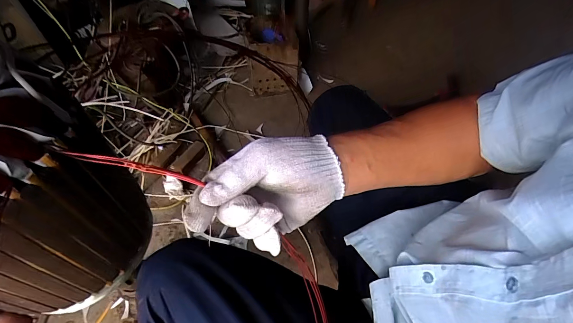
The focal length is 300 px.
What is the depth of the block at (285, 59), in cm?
118.2
